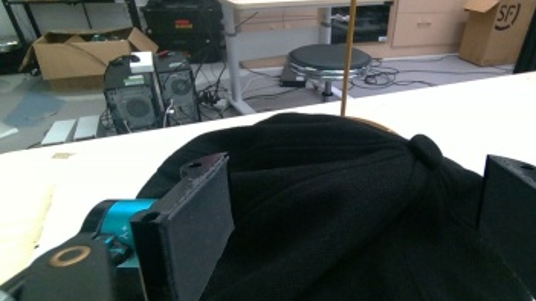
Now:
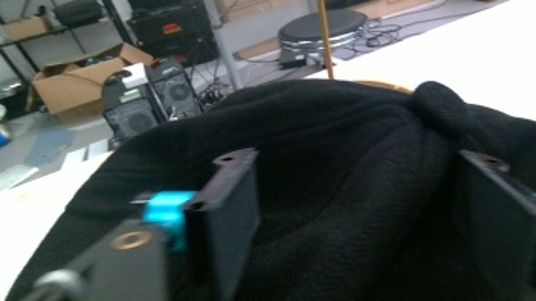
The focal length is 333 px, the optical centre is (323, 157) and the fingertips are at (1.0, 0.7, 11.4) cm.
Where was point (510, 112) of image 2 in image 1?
[465, 165]
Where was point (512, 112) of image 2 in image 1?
[466, 165]
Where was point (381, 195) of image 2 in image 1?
[357, 210]
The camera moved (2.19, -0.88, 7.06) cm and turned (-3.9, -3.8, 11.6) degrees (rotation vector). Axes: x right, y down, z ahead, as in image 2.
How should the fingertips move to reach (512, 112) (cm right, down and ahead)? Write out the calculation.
In image 1: (466, 165)
Lens distortion: small, but the parallax is too slight for a reliable depth
Estimated depth: about 28.0 cm
Right of the camera = (x - centre x) * depth / focal length = (512 - 323) * 28.0 / 333 = 15.9 cm
Down from the camera = (y - centre y) * depth / focal length = (112 - 157) * 28.0 / 333 = -3.8 cm
Offset = (right, down, depth) - fingertips = (15.9, -3.8, 28.0) - (1.0, 0.7, 11.4) = (14.9, -4.5, 16.6) cm
Between the fingers? no
